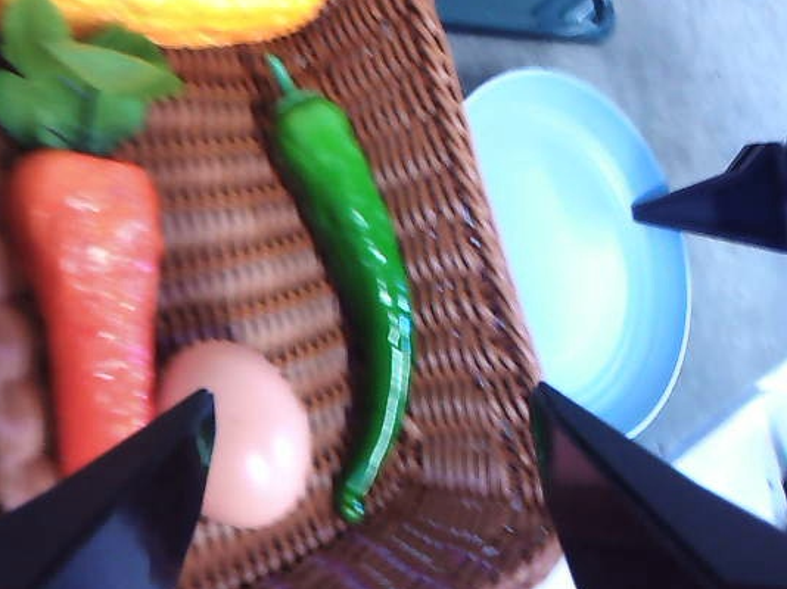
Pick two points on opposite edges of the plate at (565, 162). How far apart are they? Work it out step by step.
Real size: about 20.4 cm
Opposite edges: (541, 70), (646, 424)
Size in pixels = sqrt((646 - 541)^2 + (424 - 70)^2) = 369 px
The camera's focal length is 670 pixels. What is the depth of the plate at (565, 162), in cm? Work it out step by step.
Distance = focal length * real size / size in pixels = 670 * 20.4 / 369 = 37.0 cm
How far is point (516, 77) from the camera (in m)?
0.368
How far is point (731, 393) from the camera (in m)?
0.478
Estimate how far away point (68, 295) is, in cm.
18.9
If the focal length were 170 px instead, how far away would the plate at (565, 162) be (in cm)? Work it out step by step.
Distance = focal length * real size / size in pixels = 170 * 20.4 / 369 = 9.4 cm
